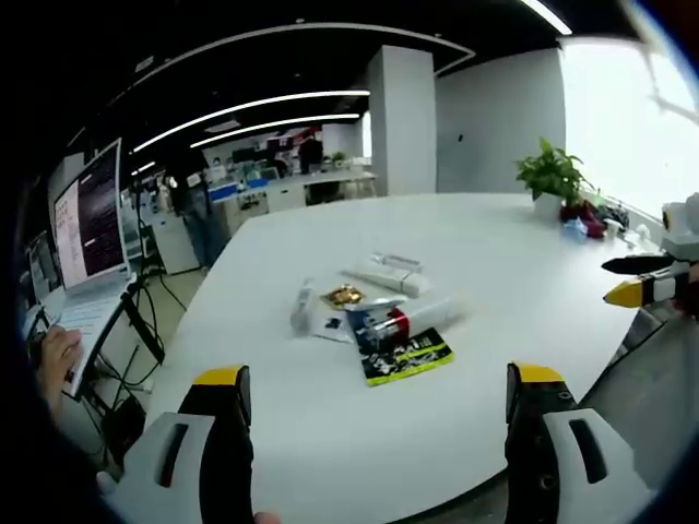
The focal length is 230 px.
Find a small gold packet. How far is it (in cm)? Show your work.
Pixel: (345, 294)
Endpoints: (328, 304), (357, 290)
Apparent size = sqrt((357 - 328)^2 + (304 - 290)^2) = 32 px
Real size: about 5.9 cm
Depth = focal length * real size / apparent size = 230 * 5.9 / 32 = 42.4 cm
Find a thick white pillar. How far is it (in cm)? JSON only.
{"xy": [399, 73], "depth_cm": 203.4}
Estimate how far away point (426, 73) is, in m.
2.08
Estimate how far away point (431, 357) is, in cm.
27.6
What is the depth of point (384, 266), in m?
0.46
